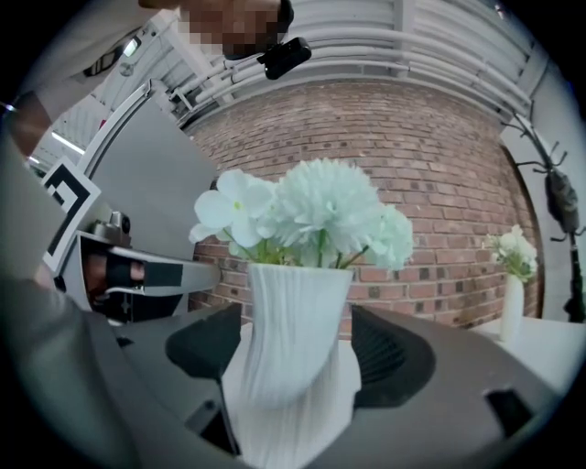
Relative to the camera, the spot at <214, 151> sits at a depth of 83.7 centimeters.
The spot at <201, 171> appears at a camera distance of 56.9 centimeters.
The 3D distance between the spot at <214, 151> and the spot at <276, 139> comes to 49.9 centimeters.
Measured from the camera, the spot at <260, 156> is 69.0 centimeters away.
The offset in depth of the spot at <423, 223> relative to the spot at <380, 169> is -9.3 centimeters.
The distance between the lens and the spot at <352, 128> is 59.6 centimeters.
